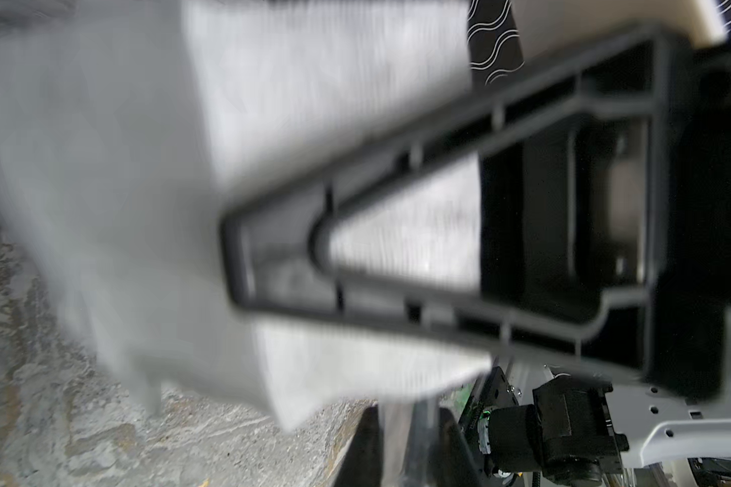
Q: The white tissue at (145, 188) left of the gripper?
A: yes
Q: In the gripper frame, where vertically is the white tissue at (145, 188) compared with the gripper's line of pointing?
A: up 0.069 m
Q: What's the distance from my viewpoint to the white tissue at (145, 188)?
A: 0.058 m
